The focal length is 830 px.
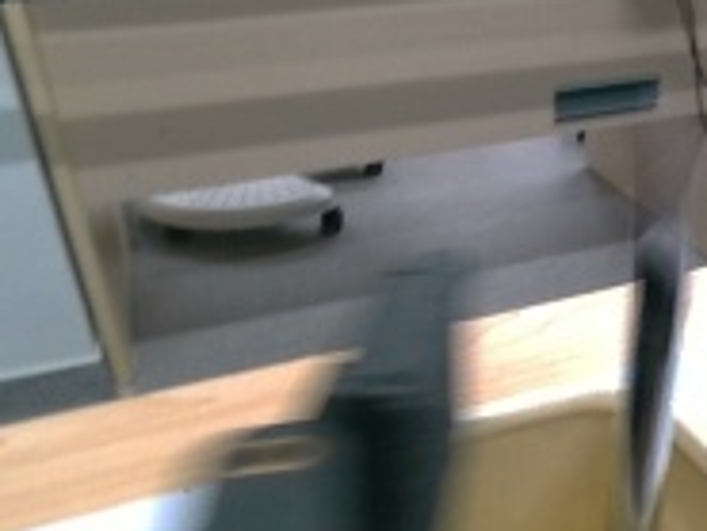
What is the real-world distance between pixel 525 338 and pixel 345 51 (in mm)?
1025

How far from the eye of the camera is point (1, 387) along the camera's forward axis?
1.467 meters

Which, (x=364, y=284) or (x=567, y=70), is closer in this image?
(x=567, y=70)

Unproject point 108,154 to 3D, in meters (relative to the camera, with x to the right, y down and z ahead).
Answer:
(-0.353, -0.166, 1.352)

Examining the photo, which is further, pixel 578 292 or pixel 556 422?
pixel 578 292

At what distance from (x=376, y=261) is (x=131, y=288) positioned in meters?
0.495

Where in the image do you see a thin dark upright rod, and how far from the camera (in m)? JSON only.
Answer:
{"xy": [651, 441], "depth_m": 0.094}

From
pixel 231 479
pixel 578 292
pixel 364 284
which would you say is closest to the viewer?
pixel 231 479

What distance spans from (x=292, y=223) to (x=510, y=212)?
0.519m

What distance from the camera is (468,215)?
1.984 meters

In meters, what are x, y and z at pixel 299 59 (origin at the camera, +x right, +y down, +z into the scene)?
(-0.075, -0.322, 1.342)

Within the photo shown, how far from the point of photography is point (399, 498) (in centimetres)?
7.6

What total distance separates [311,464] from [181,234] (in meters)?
2.007

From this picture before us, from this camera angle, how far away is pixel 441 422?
7.8 centimetres

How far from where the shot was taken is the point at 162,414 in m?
0.391

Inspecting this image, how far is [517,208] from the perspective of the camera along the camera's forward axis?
6.567 feet

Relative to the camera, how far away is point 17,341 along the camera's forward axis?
142.7 centimetres

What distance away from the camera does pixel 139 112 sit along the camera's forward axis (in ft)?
4.364
